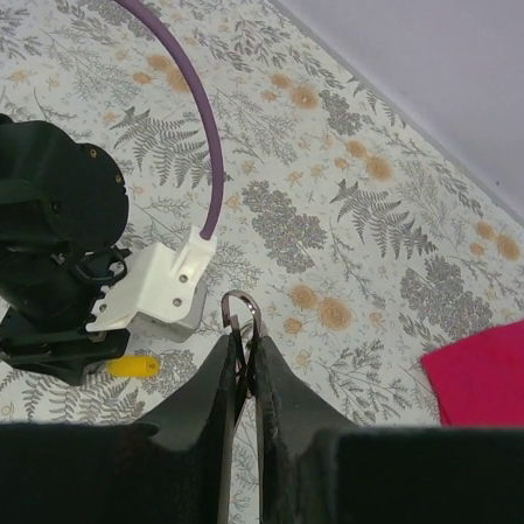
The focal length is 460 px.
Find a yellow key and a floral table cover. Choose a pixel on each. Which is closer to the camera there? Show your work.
Yellow key: pixel (130, 367), depth ≈ 44.0 cm
Floral table cover: pixel (376, 257), depth ≈ 57.3 cm
Depths: 44.0 < 57.3
Answer: yellow key
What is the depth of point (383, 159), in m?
0.64
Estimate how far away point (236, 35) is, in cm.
66.5
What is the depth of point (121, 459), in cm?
3.3
